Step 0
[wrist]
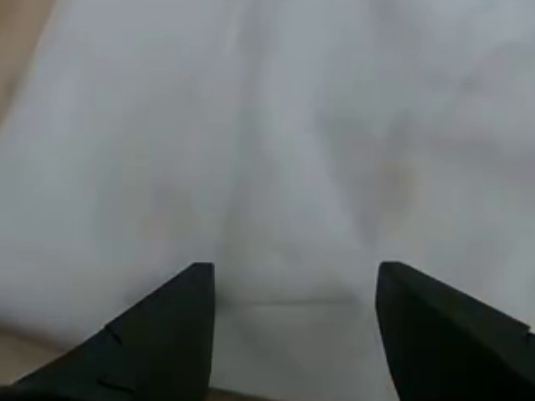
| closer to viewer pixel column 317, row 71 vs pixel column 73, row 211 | pixel column 73, row 211 |
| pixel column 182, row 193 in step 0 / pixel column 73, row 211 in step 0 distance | 2.5 cm |
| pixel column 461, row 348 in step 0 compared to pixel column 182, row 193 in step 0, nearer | pixel column 461, row 348 in step 0 |
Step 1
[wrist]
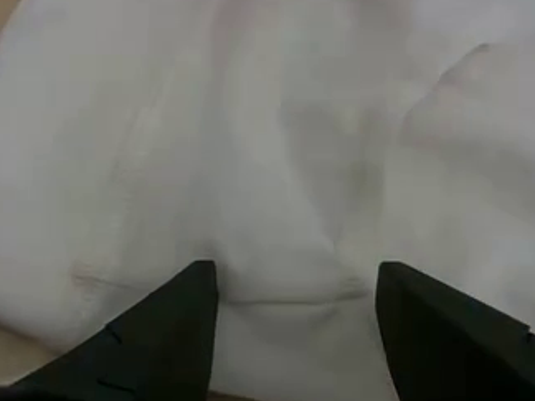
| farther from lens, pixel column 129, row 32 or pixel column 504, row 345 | pixel column 129, row 32 |
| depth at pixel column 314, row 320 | 10.6 cm |
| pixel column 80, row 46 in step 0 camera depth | 13.5 cm |
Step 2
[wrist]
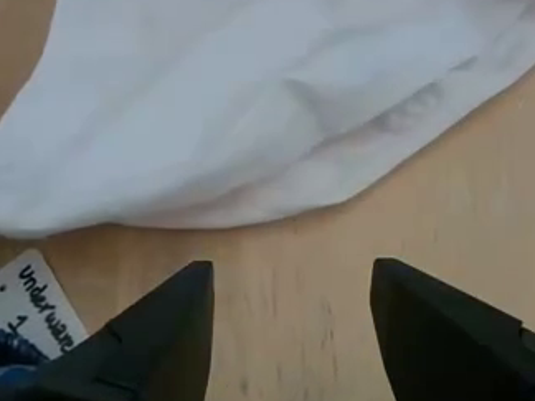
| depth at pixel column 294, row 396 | 15.2 cm |
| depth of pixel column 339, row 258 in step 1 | 11.0 cm |
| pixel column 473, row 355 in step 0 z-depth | 6.9 cm |
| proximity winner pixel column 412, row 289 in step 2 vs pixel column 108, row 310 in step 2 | pixel column 412, row 289 in step 2 |
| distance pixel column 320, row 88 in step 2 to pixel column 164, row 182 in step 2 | 6.1 cm |
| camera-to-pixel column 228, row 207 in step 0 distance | 12.4 cm |
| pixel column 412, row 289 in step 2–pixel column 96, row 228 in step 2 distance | 13.6 cm |
